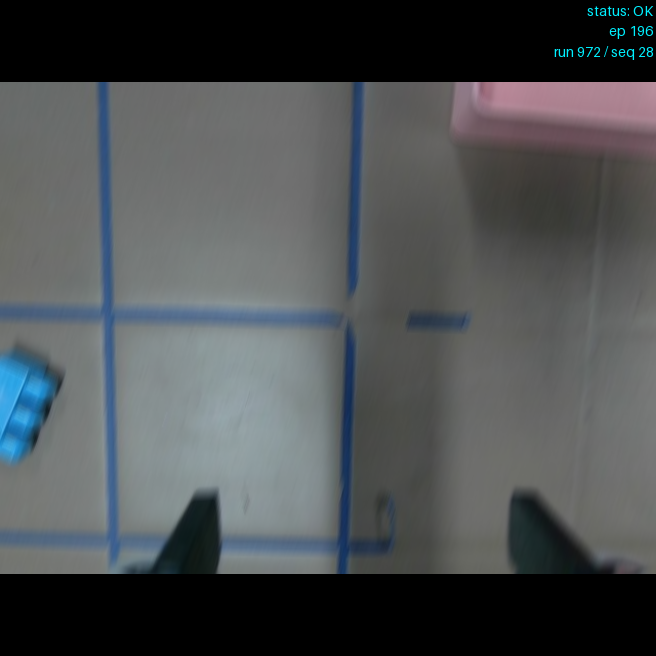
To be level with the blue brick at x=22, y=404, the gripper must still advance 29.1cm.
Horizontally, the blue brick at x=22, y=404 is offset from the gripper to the left.
